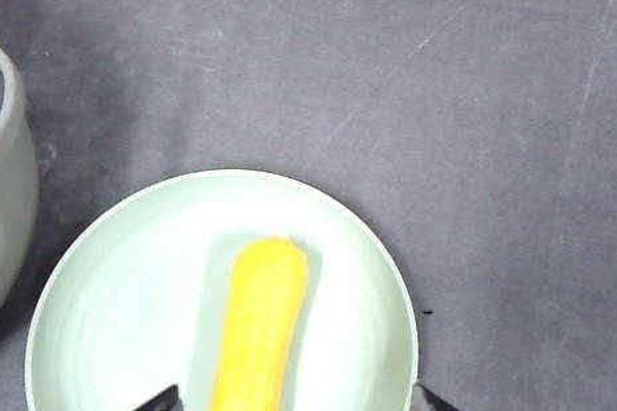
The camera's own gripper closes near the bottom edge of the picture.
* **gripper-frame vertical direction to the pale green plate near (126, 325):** Down
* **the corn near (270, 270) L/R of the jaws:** Left
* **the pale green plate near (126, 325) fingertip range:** 8 in
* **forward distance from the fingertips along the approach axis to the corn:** 7 in
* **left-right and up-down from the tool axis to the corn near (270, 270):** Left 1 in / down 1 in
